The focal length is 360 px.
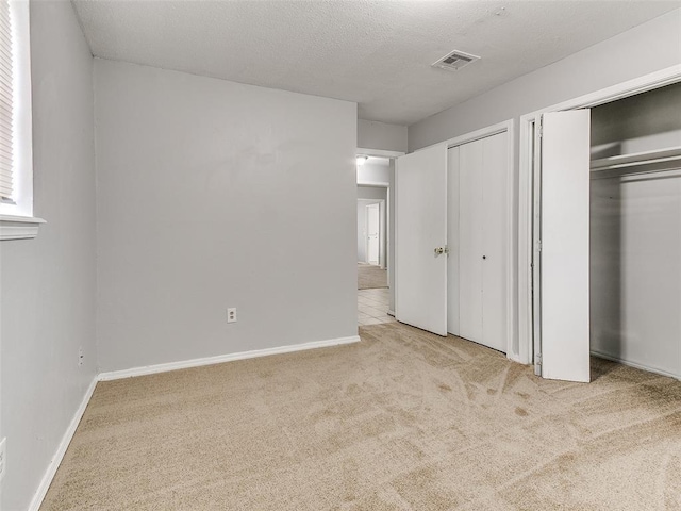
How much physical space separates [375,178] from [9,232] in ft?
22.9

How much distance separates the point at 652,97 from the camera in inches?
110

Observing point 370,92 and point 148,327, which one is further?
point 370,92

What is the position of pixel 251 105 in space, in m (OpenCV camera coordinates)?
(-0.79, -1.32, 3.15)

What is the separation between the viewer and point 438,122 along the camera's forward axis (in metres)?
3.98

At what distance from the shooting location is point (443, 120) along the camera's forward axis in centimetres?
392

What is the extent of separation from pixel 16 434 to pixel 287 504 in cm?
101

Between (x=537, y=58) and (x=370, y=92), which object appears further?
(x=370, y=92)

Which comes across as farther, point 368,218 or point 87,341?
point 368,218

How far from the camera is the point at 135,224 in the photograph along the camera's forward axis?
2766 mm

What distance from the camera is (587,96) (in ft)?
8.32

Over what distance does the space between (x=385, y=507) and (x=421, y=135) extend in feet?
12.6

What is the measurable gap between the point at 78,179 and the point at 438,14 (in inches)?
94.1

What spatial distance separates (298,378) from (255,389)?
1.11 feet

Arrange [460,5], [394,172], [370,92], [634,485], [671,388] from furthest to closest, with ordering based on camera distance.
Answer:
1. [394,172]
2. [370,92]
3. [671,388]
4. [460,5]
5. [634,485]

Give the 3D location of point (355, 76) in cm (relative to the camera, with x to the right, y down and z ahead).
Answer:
(13, -151, 299)

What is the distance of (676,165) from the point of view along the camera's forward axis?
8.74ft

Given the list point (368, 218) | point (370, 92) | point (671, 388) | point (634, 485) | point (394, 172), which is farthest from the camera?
point (368, 218)

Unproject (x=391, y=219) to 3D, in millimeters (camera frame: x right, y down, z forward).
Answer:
(666, -470, 4695)

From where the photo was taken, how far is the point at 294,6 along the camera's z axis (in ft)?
6.79

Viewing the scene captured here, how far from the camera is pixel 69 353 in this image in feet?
6.33

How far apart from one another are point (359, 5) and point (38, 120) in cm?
172

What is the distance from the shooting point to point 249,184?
3152 mm
